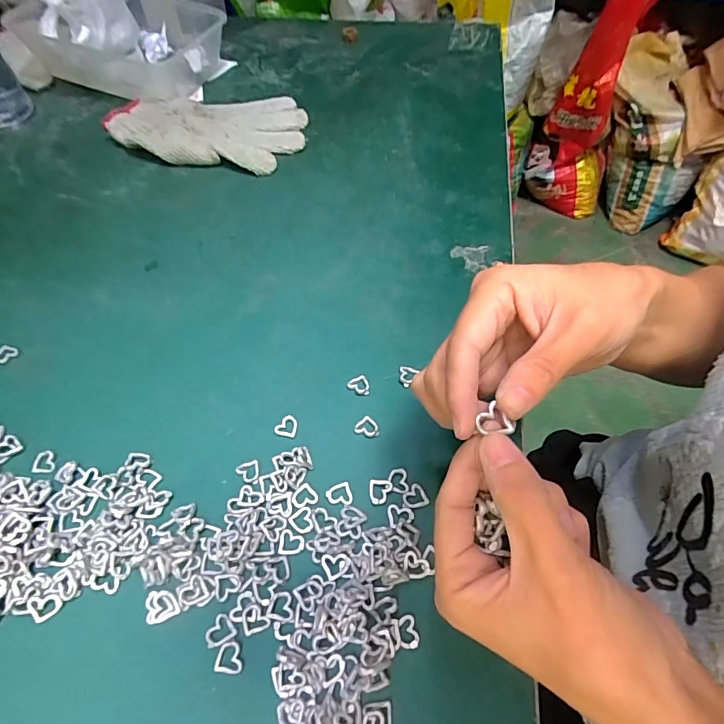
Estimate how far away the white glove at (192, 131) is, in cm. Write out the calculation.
Endpoints: (103, 126), (308, 123)
Physical size ~ 21.9 cm
Size in pixels = sqrt((308 - 103)**2 + (126 - 123)**2) = 205 px
Focal length ~ 440 px
Distance = focal length * physical size / size in pixels = 440 * 21.9 / 205 = 47.0 cm
